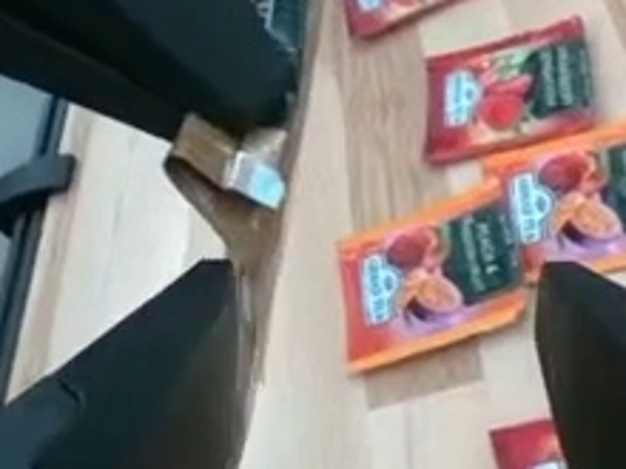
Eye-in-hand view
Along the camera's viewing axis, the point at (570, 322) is 4 in out.
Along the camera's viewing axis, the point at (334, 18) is 20 in out.
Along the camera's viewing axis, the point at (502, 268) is 14 in out.
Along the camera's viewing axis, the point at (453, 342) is 14 in out.
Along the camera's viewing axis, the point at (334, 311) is 15 in out.
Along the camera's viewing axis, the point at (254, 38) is 4 in out.
